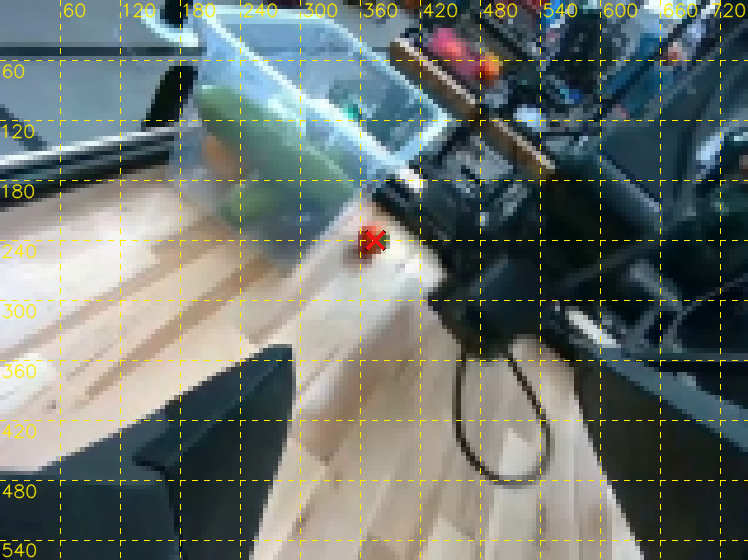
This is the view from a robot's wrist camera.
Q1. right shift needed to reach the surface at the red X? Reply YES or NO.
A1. NO.

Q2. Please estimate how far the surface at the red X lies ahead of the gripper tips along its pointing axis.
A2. Approximately 44.0 centimetres.

